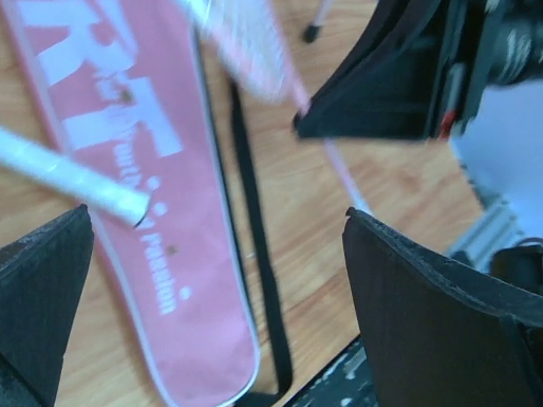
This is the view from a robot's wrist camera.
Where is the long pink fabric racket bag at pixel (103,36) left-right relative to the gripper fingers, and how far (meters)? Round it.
left by 0.11m
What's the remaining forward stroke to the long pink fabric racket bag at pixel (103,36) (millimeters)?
284mm
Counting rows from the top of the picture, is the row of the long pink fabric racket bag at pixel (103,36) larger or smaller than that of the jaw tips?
smaller
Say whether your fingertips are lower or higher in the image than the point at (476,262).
higher
